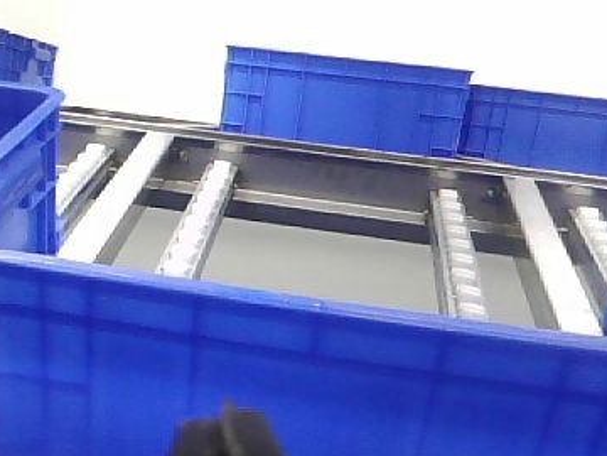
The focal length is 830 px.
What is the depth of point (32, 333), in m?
0.51
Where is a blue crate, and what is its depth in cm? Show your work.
Position in the image: (302, 97)
Edges: (225, 89), (462, 114)
Apparent span = √((462 - 225)² + (114 - 89)²) = 238 px
Actual span ≈ 41.7 cm
Depth = focal length × actual span / apparent span = 830 × 41.7 / 238 = 145.4 cm
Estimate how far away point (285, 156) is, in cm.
113.8
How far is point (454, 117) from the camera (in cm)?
145.6
